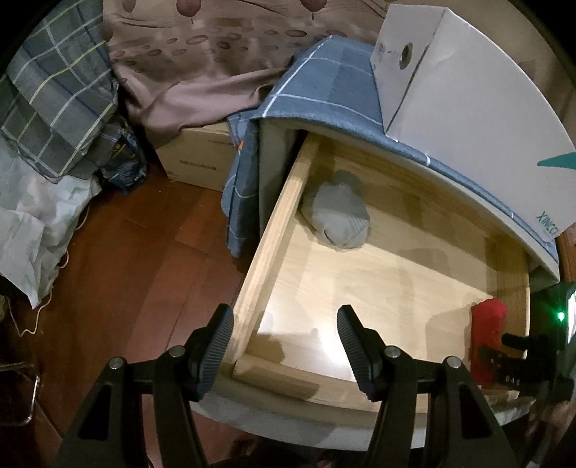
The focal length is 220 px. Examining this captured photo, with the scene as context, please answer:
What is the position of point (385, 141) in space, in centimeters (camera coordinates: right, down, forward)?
(7.1, -7.5, 13.2)

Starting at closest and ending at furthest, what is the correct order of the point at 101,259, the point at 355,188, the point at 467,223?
the point at 355,188, the point at 467,223, the point at 101,259

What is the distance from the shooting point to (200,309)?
500mm

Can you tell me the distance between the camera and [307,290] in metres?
0.228

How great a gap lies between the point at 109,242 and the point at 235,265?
1.407ft

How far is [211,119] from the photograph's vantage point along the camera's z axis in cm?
41.5

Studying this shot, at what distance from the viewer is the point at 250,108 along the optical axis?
42.4 cm

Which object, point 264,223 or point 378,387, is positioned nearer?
point 378,387

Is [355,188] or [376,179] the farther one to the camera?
[376,179]

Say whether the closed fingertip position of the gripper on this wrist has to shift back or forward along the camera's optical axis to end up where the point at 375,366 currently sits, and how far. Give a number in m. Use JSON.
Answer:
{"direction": "back", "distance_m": 0.063}

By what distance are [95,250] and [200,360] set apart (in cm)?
73.5

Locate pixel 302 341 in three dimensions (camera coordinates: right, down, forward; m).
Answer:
(0.018, 0.093, 0.207)

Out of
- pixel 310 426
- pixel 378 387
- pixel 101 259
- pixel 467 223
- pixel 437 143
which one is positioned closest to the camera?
pixel 378 387

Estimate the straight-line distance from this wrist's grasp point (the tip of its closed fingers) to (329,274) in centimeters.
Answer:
11.7

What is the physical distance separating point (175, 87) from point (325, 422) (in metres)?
0.684

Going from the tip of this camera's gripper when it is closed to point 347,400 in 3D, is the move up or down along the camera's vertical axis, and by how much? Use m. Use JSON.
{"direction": "down", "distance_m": 0.075}

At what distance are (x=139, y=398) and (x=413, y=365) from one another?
105mm

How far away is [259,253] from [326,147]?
0.196 metres

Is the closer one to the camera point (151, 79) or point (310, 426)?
point (310, 426)

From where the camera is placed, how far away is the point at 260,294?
0.159 metres

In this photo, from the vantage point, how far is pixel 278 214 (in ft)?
0.580

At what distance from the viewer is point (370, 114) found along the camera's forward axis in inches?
5.65

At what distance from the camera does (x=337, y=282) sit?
0.768ft

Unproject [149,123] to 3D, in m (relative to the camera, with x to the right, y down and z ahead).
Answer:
(-0.341, -0.314, 0.417)

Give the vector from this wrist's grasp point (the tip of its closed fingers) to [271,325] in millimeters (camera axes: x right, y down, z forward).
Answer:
(-13, 42, 80)

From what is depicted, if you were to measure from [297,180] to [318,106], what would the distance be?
0.071m

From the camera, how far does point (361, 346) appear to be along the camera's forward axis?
0.078 metres
